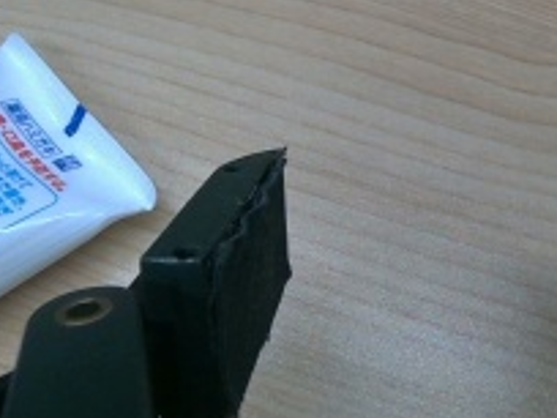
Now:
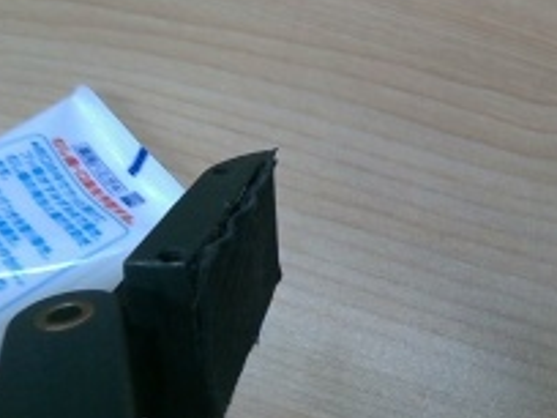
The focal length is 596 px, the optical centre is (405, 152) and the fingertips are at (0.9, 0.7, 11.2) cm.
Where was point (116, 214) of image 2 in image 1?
[45, 179]
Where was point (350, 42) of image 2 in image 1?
out of view
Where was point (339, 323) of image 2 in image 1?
[299, 304]
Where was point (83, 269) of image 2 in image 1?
[2, 241]
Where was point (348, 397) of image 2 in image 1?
[318, 388]
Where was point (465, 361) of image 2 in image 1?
[440, 348]
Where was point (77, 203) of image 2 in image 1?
[1, 166]
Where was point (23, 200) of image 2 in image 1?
out of view
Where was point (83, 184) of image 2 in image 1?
[9, 145]
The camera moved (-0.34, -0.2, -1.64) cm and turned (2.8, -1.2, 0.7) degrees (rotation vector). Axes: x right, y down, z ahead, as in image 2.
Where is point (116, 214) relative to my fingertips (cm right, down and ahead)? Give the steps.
In image 1: (45, 179)
Lens distortion: small
Corrected for the turn = (45, 179) rotated by (-2.8, 1.2, -0.7) degrees = (61, 212)
Shift in x = 61 - 116 = -55 px
Pixels from centre = 61 - 405 = -344 px
Depth = (focal length * move right - pixels from centre * move ahead) / shift = (596 * (-0.34) - (-344) * (-1.64)) / (-55) = (-202.64 - 564.16) / (-55) = -766.8 / (-55) = 13.9 cm
Right of the camera = (x - centre x) * depth / focal length = (116 - 405) * 13.9 / 596 = -6.7 cm
Down from the camera = (y - centre y) * depth / focal length = (214 - 152) * 13.9 / 596 = 1.4 cm
Offset = (right, down, depth) - fingertips = (-6.7, 1.4, 13.9) - (0.9, 0.7, 11.2) = (-7.6, 0.7, 2.7) cm
Between the fingers? no
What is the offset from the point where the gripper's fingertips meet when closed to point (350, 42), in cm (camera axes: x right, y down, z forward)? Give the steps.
In image 1: out of view, so can't triangulate
Depth ≈ 18.3 cm
Right of the camera = (x - centre x) * depth / focal length = (350 - 405) * 18.3 / 596 = -1.7 cm
Down from the camera = (y - centre y) * depth / focal length = (42 - 152) * 18.3 / 596 = -3.4 cm
Offset = (right, down, depth) - fingertips = (-1.7, -3.4, 18.3) - (0.9, 0.7, 11.2) = (-2.6, -4.1, 7.1) cm
Between the fingers? no
